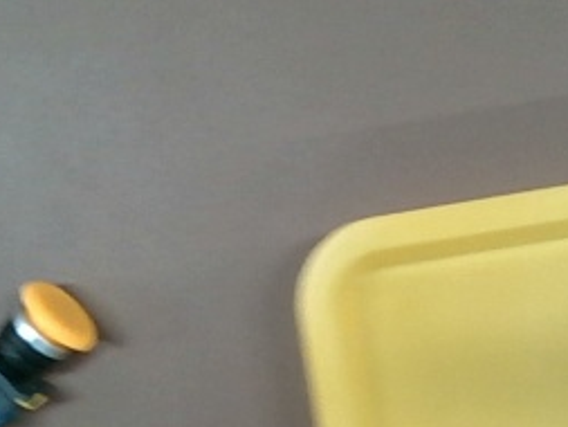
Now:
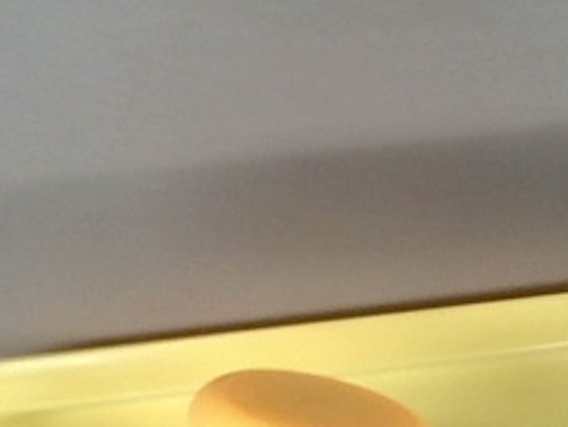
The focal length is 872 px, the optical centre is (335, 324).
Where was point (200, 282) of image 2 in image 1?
[468, 183]
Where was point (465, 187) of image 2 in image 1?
out of view
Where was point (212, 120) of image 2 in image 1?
[472, 83]
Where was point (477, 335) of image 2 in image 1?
out of view
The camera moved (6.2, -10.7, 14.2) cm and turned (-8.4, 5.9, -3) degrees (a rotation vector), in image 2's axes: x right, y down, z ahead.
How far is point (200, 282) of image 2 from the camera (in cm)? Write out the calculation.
Same point in image 1: (468, 183)
Lens distortion: small
With the camera's turn undone = (468, 183) rotated by (8.4, -5.9, 3) degrees = (391, 55)
Shift in y = 55 - 282 = -227 px
Pixels from centre = 55 - 324 = -269 px
Depth = (focal length * move down - pixels from centre * move ahead) / shift = (872 * (-10.7) - (-269) * 14.2) / (-227) = (-9330.4 - (-3819.8)) / (-227) = -5510.6 / (-227) = 24.3 cm
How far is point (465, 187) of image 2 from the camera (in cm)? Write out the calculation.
Same point in image 1: out of view, so can't triangulate
Depth by eye: about 24.0 cm
